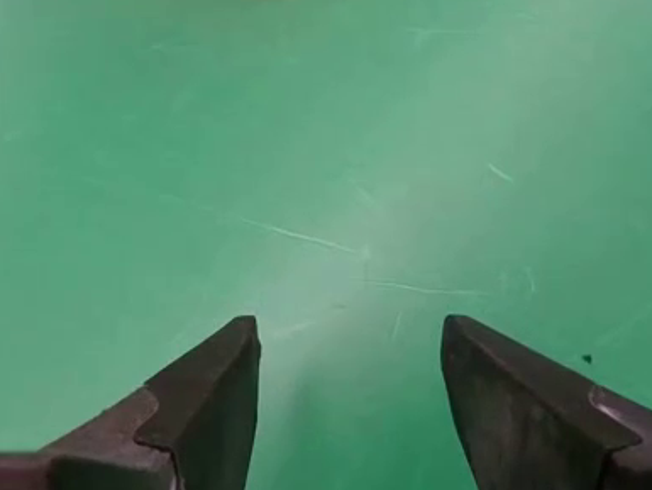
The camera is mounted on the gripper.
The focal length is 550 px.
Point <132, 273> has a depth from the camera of 0.163 meters.
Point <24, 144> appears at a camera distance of 0.178 meters.
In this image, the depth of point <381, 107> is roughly 0.176 meters.
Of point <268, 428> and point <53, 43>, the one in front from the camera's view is point <268, 428>.
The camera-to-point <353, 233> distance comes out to 0.164 meters.
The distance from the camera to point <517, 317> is 0.154 meters.
